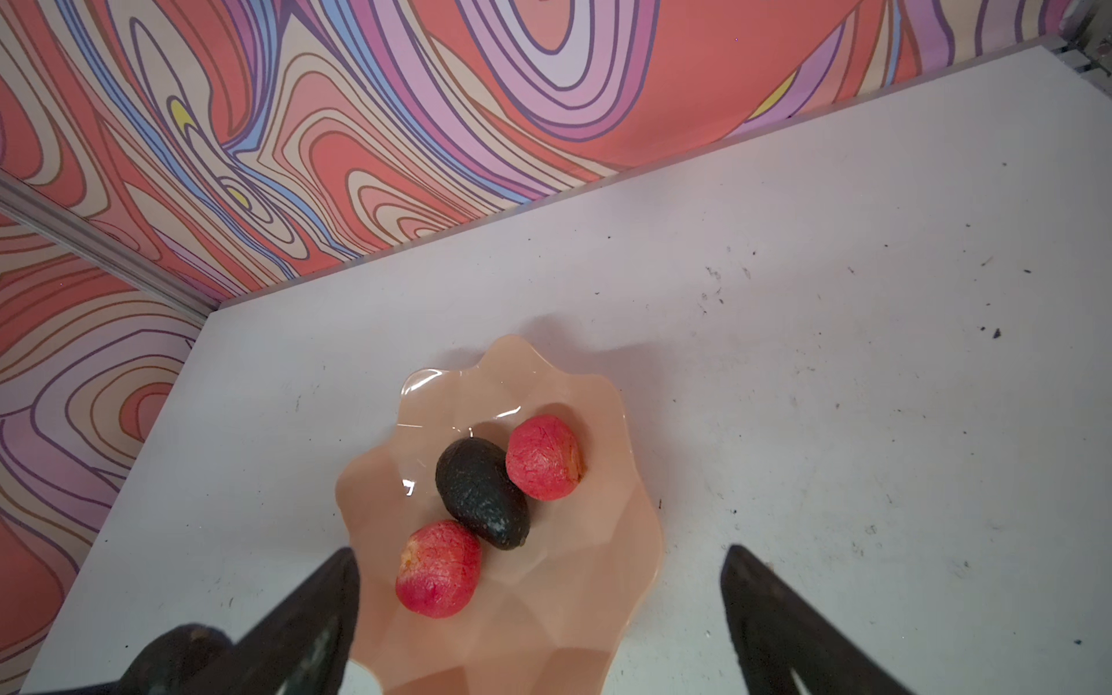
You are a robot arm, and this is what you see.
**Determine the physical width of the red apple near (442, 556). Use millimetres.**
56

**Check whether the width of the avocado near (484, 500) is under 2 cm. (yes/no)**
no

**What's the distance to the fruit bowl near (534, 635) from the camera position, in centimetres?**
25.9

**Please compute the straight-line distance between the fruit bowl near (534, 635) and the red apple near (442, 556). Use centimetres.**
7.9

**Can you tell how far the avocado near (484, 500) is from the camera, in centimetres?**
27.9

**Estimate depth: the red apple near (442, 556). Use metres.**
0.264

